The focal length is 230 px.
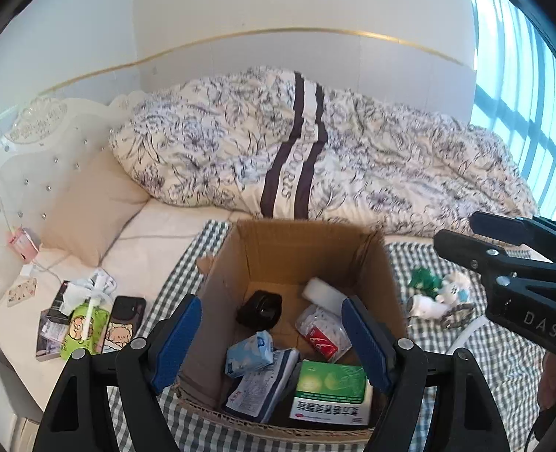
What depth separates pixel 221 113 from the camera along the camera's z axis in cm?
68.3

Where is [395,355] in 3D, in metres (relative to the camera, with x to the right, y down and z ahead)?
(0.040, 0.042, 0.060)

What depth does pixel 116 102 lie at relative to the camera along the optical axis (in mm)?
893

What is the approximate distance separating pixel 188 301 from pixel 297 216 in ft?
1.505

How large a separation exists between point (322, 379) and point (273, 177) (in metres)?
0.465

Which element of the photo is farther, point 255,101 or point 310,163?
point 255,101

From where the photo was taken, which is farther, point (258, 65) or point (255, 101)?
point (258, 65)

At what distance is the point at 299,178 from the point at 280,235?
0.897 feet

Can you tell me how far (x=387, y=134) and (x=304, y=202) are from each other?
442mm

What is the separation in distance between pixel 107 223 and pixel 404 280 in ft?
2.522

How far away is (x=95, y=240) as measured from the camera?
468 millimetres

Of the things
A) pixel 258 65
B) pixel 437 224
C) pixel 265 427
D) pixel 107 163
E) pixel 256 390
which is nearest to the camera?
pixel 265 427

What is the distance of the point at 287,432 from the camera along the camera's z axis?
12.1cm

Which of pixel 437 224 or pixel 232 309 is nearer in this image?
pixel 232 309

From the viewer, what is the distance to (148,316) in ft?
1.127

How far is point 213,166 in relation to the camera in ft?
2.013

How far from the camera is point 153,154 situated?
59.0 cm

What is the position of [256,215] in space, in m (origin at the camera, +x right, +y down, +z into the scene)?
(-0.055, -0.026, 0.576)

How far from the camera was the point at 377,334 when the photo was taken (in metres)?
0.069

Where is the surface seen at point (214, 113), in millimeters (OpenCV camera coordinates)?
(-207, -382, 676)

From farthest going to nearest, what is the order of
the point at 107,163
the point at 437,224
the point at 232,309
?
1. the point at 107,163
2. the point at 437,224
3. the point at 232,309

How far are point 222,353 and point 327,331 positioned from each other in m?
0.150

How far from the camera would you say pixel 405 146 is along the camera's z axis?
661 millimetres
